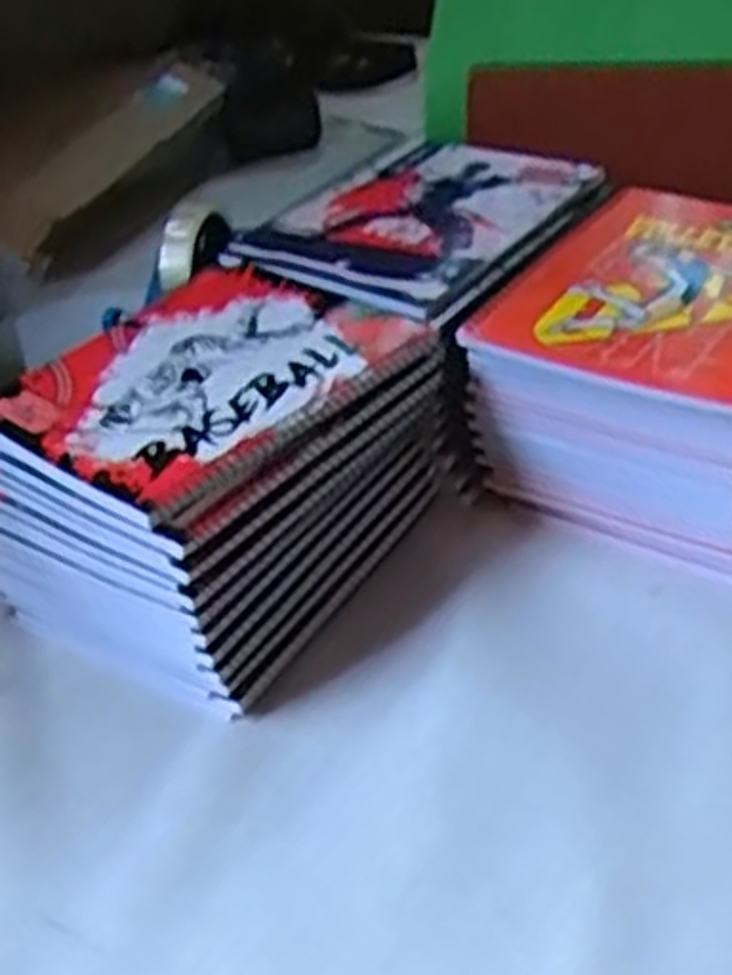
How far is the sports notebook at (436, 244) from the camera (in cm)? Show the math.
Edges: (221, 262), (605, 176)
True size ~ 23.4 cm
Size in the image = sqrt((605 - 221)**2 + (262 - 176)**2) = 394 px
Focal length ~ 1210 px
Distance from the camera = focal length * true size / size in the image = 1210 * 23.4 / 394 = 71.9 cm
